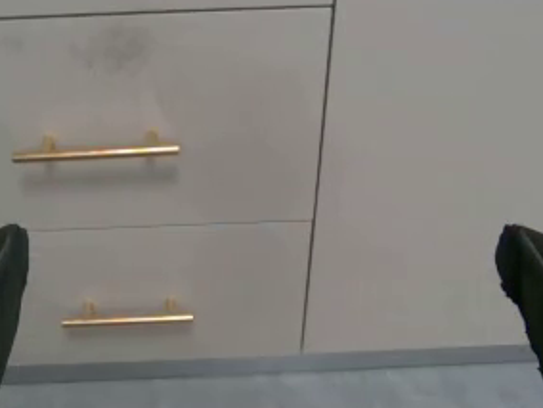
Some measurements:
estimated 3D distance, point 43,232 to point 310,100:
31.4 cm
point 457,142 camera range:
65.3 cm
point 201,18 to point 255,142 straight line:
13.5 cm
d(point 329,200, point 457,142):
14.0 cm
